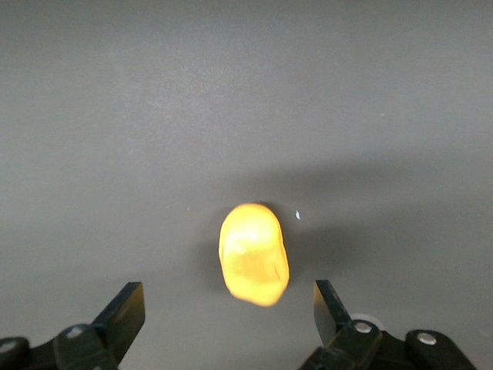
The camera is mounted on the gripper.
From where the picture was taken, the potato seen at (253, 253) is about twenty-five centimetres away.
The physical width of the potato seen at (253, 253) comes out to six centimetres.
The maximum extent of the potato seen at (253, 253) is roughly nine centimetres.
